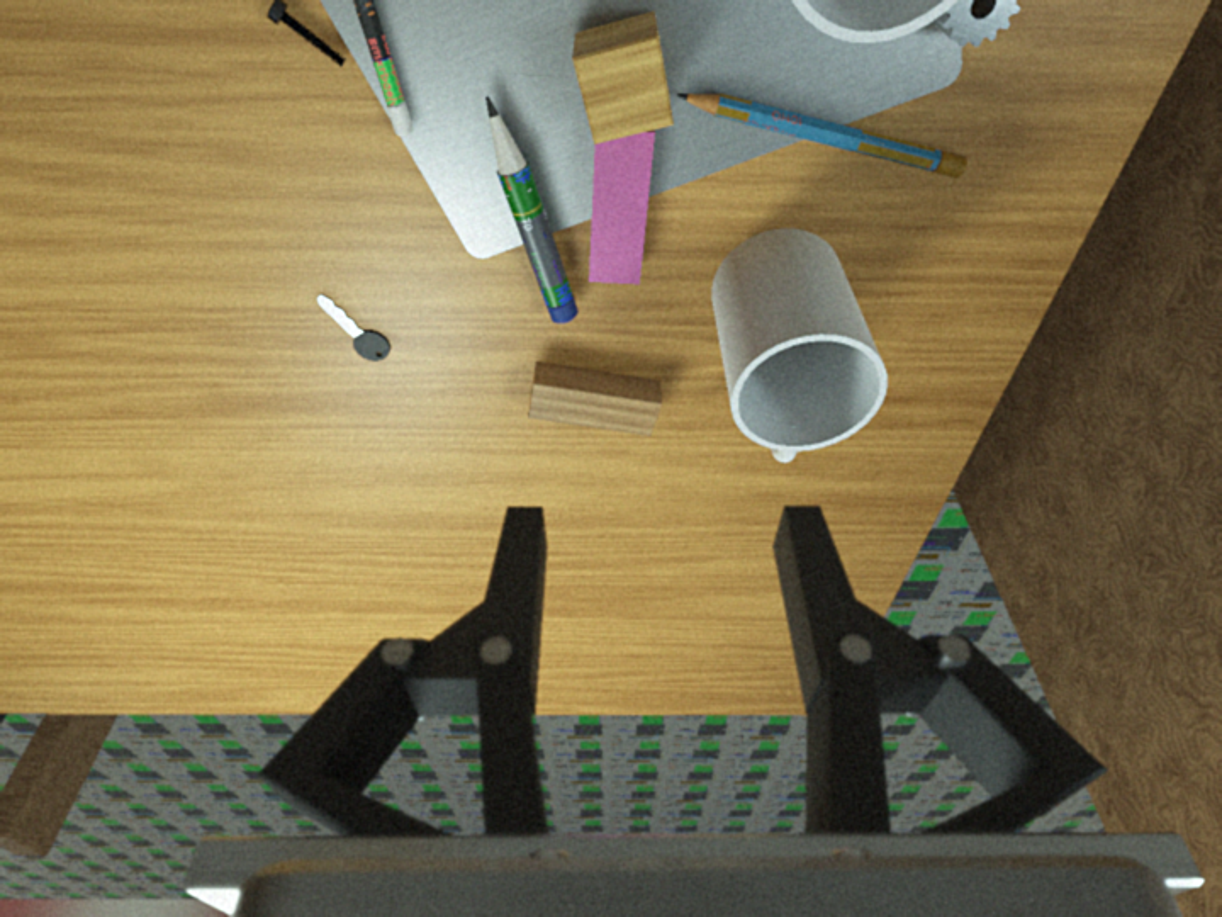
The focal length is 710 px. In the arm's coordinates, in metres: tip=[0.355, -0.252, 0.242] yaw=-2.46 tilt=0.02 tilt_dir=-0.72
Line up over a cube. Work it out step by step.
Cube: at (622, 78)
Spot straight below the gripper: (634, 97)
Offset right in the image ≈ -0.005 m
Offset up in the image ≈ 0.008 m
Image right, in the arm's axes = (cos(yaw), sin(yaw)) = (cos(-2.46), sin(-2.46)) = (-0.777, -0.630)
Image up, in the arm's axes = (-sin(yaw), cos(yaw)) = (0.630, -0.777)
Move = offset right × image right + offset up × image up = -0.005 × (-0.777, -0.630) + 0.008 × (0.630, -0.777) = (0.009, -0.003) m
Target = tip + move = (0.355, -0.252) + (0.009, -0.003) = (0.364, -0.255) m
Distance to move = √(0.009² + (-0.003)²) = 0.009 m
Lined up before the move (within 0.02 m)? 0.009 < 0.02, so yes
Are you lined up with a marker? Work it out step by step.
Marker: at (532, 221)
Spot straight below the gripper: (634, 97)
Offset right in the image ≈ -0.049 m
Offset up in the image ≈ -0.064 m
Image right, in the arm's axes = (cos(yaw), sin(yaw)) = (cos(-2.46), sin(-2.46)) = (-0.777, -0.630)
Image up, in the arm's axes = (-sin(yaw), cos(yaw)) = (0.630, -0.777)
Move = offset right × image right + offset up × image up = -0.049 × (-0.777, -0.630) + (-0.064) × (0.630, -0.777) = (-0.002, 0.081) m
Target = tip + move = (0.355, -0.252) + (-0.002, 0.081) = (0.353, -0.171) m
Distance to move = √((-0.002)² + 0.081²) = 0.081 m
Lined up (within 0.02 m)? 0.081 ≥ 0.02, so no
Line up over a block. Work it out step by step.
Block: at (620, 208)
Spot straight below the gripper: (634, 97)
Offset right in the image ≈ -0.005 m
Offset up in the image ≈ -0.057 m
Image right, in the arm's axes = (cos(yaw), sin(yaw)) = (cos(-2.46), sin(-2.46)) = (-0.777, -0.630)
Image up, in the arm's axes = (-sin(yaw), cos(yaw)) = (0.630, -0.777)
Move = offset right × image right + offset up × image up = -0.005 × (-0.777, -0.630) + (-0.057) × (0.630, -0.777) = (-0.032, 0.047) m
Target = tip + move = (0.355, -0.252) + (-0.032, 0.047) = (0.323, -0.205) m
Distance to move = √((-0.032)² + 0.047²) = 0.057 m
Lined up before the move (within 0.02 m)? 0.057 ≥ 0.02, so no
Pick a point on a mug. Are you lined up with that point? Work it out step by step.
Mug: at (784, 309)
Spot straight below the gripper: (634, 97)
Offset right in the image ≈ 0.070 m
Offset up in the image ≈ -0.080 m
Image right, in the arm's axes = (cos(yaw), sin(yaw)) = (cos(-2.46), sin(-2.46)) = (-0.777, -0.630)
Image up, in the arm's axes = (-sin(yaw), cos(yaw)) = (0.630, -0.777)
Move = offset right × image right + offset up × image up = 0.070 × (-0.777, -0.630) + (-0.080) × (0.630, -0.777) = (-0.105, 0.018) m
Target = tip + move = (0.355, -0.252) + (-0.105, 0.018) = (0.250, -0.234) m
Distance to move = √((-0.105)² + 0.018²) = 0.107 m
Lined up (within 0.02 m)? 0.107 ≥ 0.02, so no
